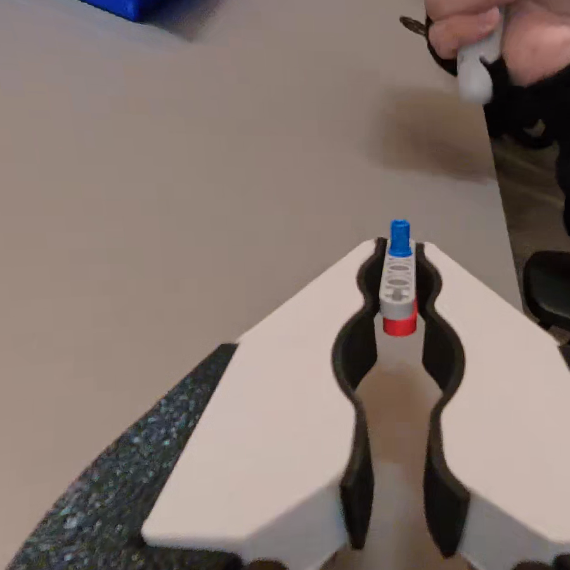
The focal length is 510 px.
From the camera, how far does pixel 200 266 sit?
8.80 inches

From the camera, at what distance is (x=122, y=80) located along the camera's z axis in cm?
29.7

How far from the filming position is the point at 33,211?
22.3cm

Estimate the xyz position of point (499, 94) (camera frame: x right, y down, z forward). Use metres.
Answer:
(0.124, -0.108, 0.275)

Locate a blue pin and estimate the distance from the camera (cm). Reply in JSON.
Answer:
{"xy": [399, 235], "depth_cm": 12.8}

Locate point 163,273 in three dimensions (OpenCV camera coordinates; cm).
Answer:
(-4.4, -0.4, 21.7)

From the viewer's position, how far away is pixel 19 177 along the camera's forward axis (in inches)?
9.19

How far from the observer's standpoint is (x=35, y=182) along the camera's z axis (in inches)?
9.20

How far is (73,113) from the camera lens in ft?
0.883

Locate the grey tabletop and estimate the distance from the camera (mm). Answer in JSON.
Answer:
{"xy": [57, 187], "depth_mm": 234}

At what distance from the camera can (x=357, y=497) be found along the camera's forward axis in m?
0.071

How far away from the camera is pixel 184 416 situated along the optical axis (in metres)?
0.086
